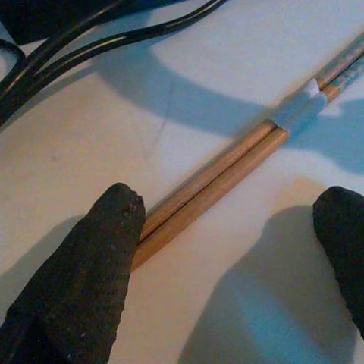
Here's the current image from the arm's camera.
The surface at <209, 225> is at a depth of 11cm.
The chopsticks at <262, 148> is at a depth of 12cm.
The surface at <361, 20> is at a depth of 16cm.
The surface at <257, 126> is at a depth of 13cm.
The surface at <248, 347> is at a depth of 9cm.
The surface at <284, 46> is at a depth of 15cm.
